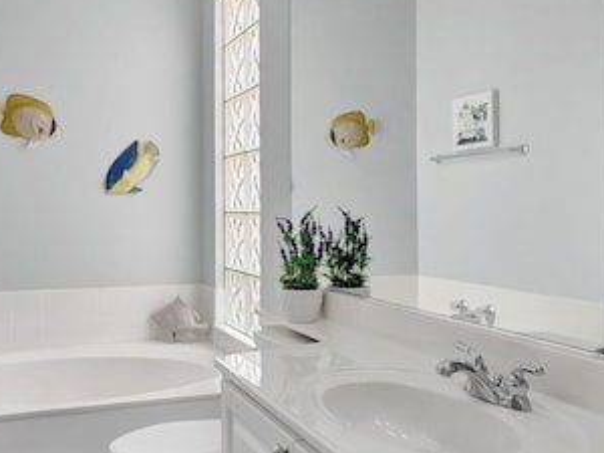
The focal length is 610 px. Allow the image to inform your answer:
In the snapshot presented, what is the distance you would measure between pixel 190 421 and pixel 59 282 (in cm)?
120

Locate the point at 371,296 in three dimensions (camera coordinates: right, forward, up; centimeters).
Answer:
(19, 187, -20)

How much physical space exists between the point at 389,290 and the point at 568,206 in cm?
62

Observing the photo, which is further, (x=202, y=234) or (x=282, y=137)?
(x=202, y=234)

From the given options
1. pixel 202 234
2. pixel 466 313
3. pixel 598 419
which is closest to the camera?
pixel 598 419

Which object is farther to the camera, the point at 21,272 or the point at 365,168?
the point at 21,272

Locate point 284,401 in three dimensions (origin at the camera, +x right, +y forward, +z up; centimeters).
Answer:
(-4, 127, -36)

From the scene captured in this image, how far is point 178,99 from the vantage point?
319 cm

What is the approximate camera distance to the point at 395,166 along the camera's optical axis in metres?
1.76

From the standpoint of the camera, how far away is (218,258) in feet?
10.1

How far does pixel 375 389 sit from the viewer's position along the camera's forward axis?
1447mm

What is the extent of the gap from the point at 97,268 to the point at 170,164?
669 millimetres

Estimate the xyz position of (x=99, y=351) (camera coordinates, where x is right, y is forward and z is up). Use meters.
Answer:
(-0.99, 2.90, -0.61)

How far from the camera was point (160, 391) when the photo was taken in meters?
2.64

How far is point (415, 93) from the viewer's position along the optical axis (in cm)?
168

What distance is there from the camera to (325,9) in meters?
2.00

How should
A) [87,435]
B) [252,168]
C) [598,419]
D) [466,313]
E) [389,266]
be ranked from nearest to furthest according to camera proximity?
[598,419], [466,313], [389,266], [87,435], [252,168]

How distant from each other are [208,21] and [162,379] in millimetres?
1819

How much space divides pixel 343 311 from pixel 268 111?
89cm

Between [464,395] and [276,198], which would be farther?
[276,198]

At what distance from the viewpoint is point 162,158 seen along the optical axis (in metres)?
3.16

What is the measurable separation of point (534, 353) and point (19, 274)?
7.94ft

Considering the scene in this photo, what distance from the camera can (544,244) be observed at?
1345 millimetres
